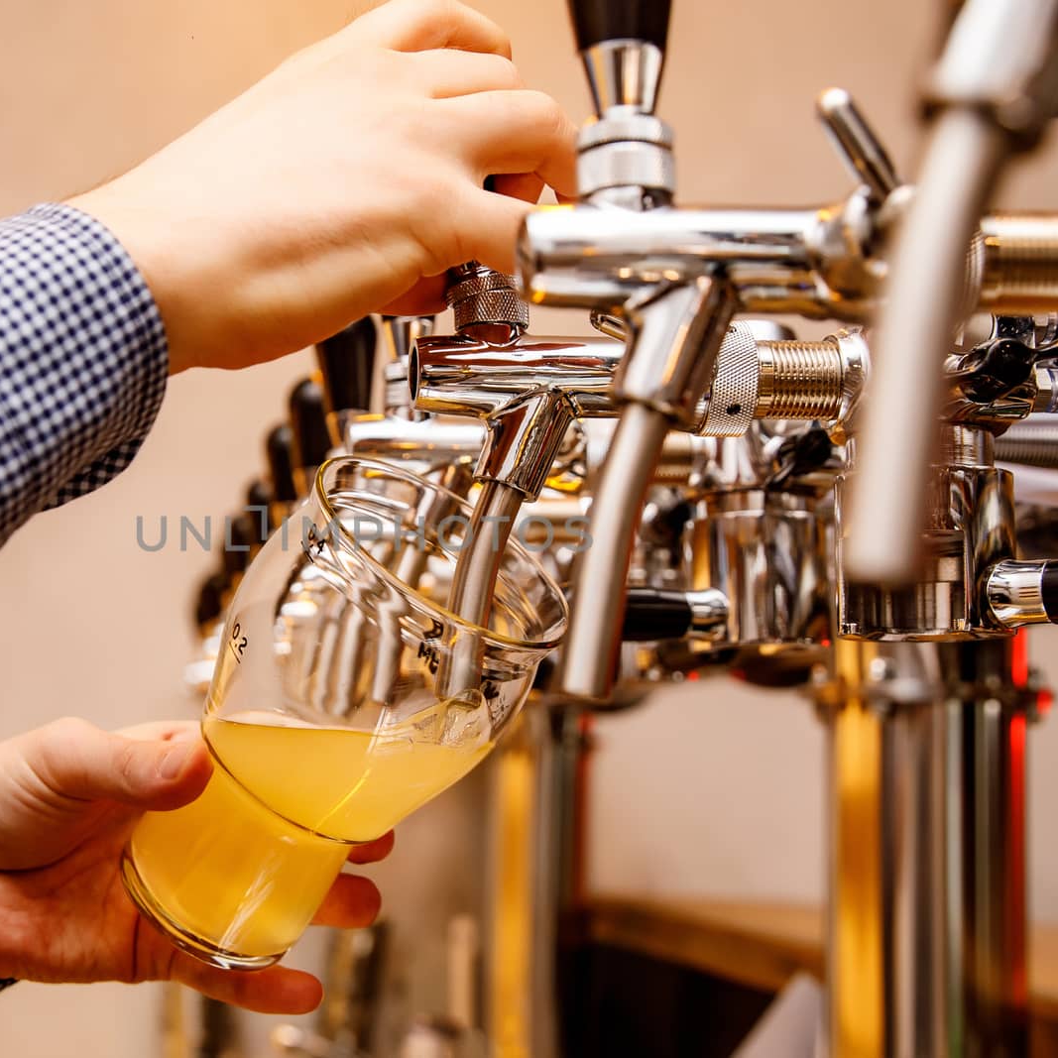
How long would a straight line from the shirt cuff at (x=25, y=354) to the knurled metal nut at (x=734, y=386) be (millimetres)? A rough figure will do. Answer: Close to 223 mm.
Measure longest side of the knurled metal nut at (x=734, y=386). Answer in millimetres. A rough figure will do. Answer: I'd guess 36 mm.
